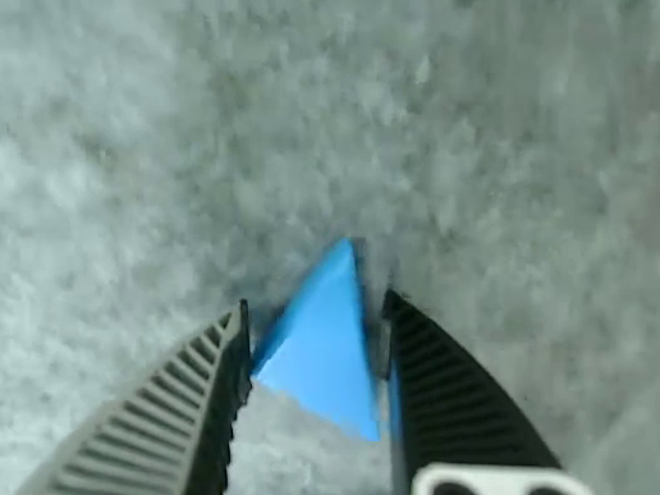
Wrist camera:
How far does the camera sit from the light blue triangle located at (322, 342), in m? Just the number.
0.116
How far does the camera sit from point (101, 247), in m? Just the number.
0.113
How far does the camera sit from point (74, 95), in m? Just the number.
0.100
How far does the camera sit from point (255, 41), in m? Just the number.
0.099
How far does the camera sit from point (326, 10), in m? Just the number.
0.097
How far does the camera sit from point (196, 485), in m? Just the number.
0.083
